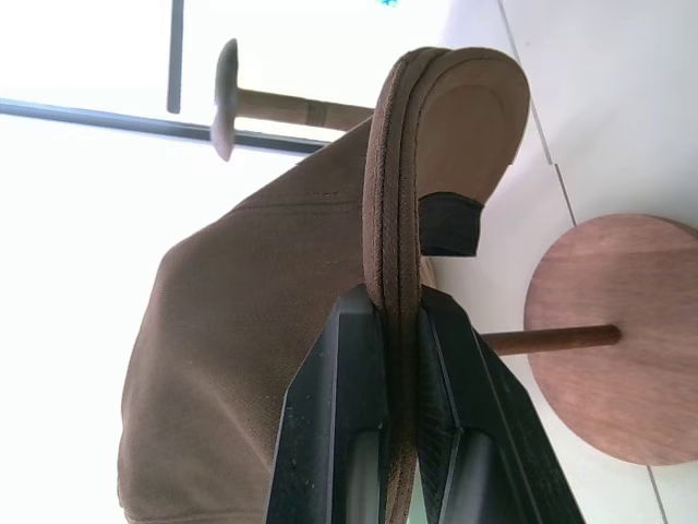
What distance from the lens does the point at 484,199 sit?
0.531ft

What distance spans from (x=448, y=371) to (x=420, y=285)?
2.1 cm

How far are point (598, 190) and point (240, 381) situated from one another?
0.848 feet

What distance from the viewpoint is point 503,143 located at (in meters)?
0.149

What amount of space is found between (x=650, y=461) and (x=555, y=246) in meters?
0.135

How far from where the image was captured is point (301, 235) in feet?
0.450

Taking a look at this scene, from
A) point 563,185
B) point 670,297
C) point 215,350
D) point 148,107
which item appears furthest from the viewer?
point 148,107

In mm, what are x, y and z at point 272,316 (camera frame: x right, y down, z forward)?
(-22, 15, 129)

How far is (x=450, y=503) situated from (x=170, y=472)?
131mm

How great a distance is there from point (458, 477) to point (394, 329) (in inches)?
1.04

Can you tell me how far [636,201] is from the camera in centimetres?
25.0

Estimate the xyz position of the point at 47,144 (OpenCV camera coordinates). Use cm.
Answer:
(-56.8, -23.1, 81.9)

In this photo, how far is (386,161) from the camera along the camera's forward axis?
0.082m

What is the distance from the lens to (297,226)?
5.45 inches

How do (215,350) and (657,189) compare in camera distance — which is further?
(657,189)

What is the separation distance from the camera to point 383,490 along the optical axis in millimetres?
60

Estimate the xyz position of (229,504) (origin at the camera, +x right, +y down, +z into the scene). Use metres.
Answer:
(-0.040, 0.083, 0.150)

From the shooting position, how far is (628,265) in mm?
240

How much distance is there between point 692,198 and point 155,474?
0.925ft

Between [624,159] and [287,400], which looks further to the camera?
[624,159]

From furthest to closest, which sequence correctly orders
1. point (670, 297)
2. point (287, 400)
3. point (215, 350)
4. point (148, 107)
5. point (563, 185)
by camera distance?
1. point (148, 107)
2. point (563, 185)
3. point (670, 297)
4. point (215, 350)
5. point (287, 400)

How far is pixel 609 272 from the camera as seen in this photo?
25.3 cm

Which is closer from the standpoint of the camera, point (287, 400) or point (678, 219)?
point (287, 400)
